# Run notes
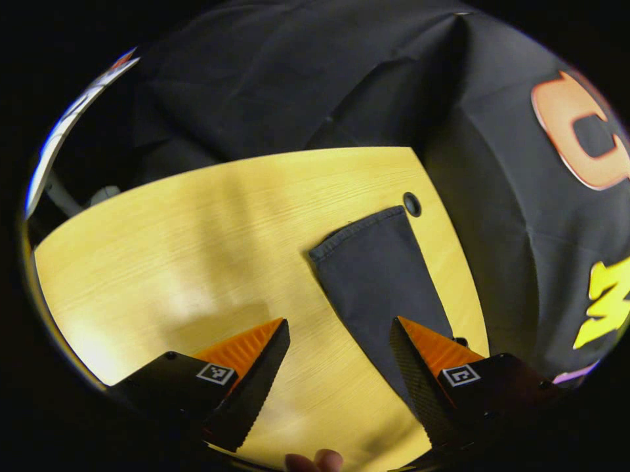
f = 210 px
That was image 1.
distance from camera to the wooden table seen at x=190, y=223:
0.192 m
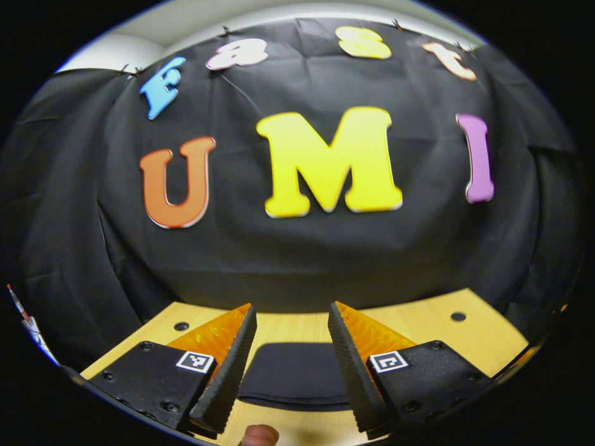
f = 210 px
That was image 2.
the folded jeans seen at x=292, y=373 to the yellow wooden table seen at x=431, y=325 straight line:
0.375 m
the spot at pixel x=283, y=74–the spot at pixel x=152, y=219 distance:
0.603 m
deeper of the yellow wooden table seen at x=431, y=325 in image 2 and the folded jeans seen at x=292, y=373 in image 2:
the yellow wooden table
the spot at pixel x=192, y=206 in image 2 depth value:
0.487 m
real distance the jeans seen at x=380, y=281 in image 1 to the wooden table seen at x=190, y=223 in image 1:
0.253 m
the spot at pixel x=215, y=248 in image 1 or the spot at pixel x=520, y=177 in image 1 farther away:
the spot at pixel x=520, y=177 in image 1
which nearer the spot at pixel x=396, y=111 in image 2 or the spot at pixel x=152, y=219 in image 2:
the spot at pixel x=396, y=111 in image 2
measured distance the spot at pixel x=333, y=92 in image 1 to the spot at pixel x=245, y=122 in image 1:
0.264 m
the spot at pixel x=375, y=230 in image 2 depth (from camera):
0.446 m
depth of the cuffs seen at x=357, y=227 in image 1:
0.276 m
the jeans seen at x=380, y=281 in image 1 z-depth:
0.276 m
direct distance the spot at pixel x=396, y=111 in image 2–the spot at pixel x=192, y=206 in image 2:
0.602 m
